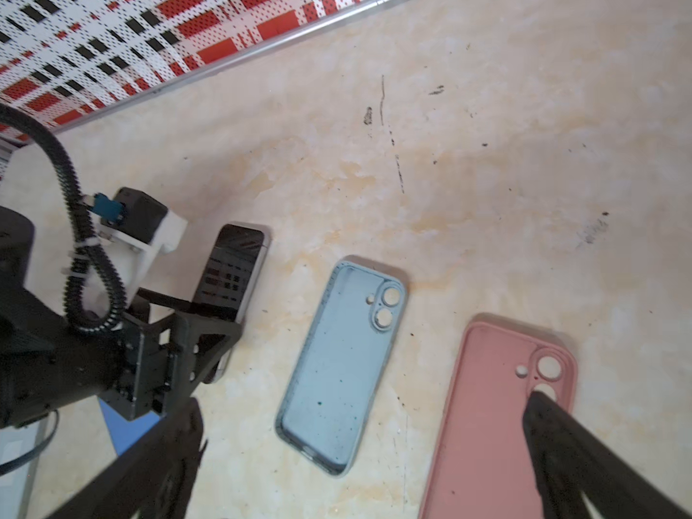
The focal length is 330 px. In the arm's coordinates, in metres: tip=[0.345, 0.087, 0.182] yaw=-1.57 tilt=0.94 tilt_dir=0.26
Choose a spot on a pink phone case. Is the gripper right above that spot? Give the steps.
Pink phone case: pixel (480, 483)
Spot straight below the gripper: (431, 399)
Offset right in the picture ≈ 0.027 m
Offset up in the picture ≈ -0.047 m
Picture right, in the arm's axes = (cos(yaw), sin(yaw)) = (cos(-1.57), sin(-1.57)) = (0.001, -1.000)
Picture up, in the arm's axes = (-sin(yaw), cos(yaw)) = (1.000, 0.001)
Move = offset right × picture right + offset up × picture up = 0.027 × (0.001, -1.000) + (-0.047) × (1.000, 0.001) = (-0.047, -0.027) m
New position = tip + move = (0.345, 0.087) + (-0.047, -0.027) = (0.298, 0.060) m
Distance to move = √((-0.047)² + (-0.027)²) = 0.054 m
Lined up (within 0.02 m)? 0.054 ≥ 0.02, so no
